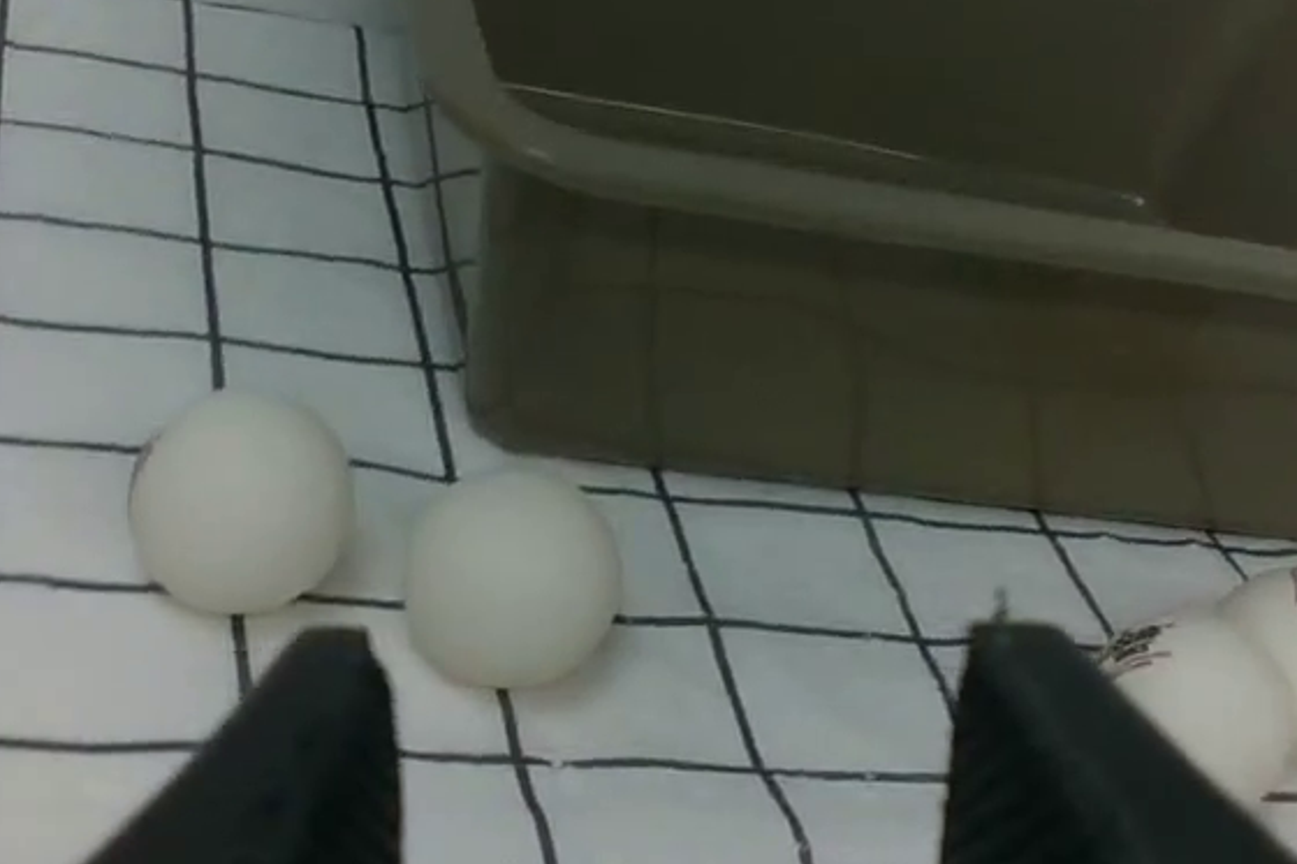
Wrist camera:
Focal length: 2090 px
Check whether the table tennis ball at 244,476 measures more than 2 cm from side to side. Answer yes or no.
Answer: yes
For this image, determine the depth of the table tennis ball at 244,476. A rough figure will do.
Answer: 36 cm
